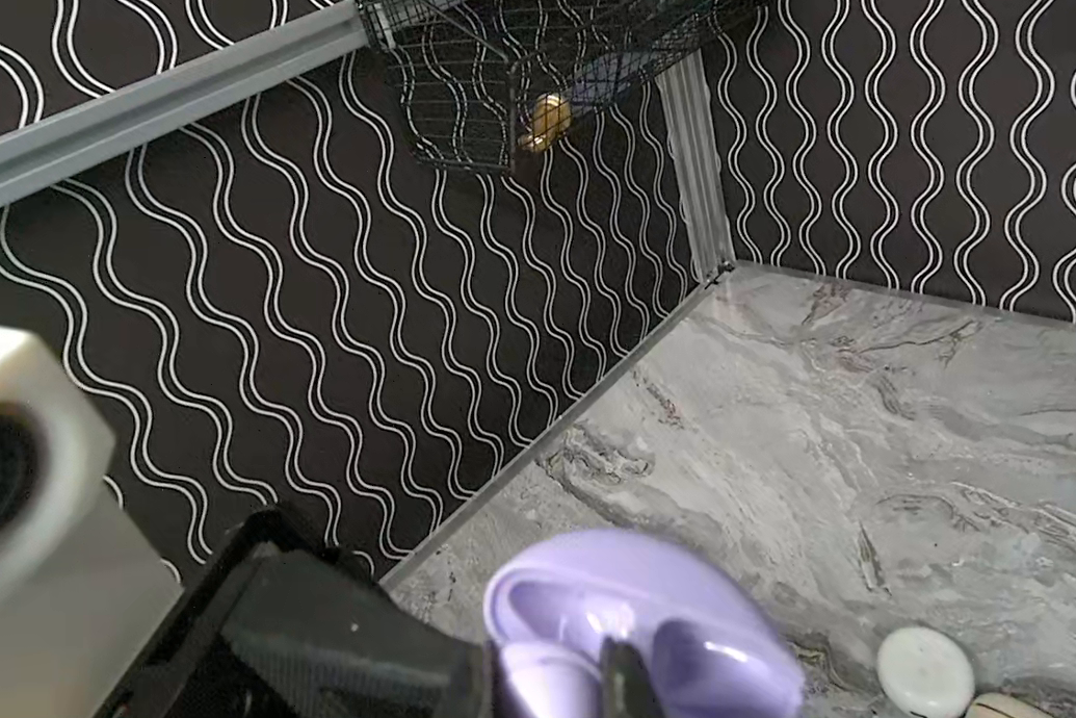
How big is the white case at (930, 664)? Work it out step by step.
True size ≈ 4.7 cm
Edge pixels: (904, 711), (947, 636)
Size in pixels = √((947 − 904)² + (711 − 636)²) = 86 px
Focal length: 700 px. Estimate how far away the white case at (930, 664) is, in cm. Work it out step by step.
Depth = focal length × true size / size in pixels = 700 × 4.7 / 86 = 38.3 cm
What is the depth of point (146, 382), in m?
0.48
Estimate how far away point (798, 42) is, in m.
0.70
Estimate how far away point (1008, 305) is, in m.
0.67
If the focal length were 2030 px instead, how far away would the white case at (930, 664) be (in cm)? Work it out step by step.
Depth = focal length × true size / size in pixels = 2030 × 4.7 / 86 = 110.9 cm
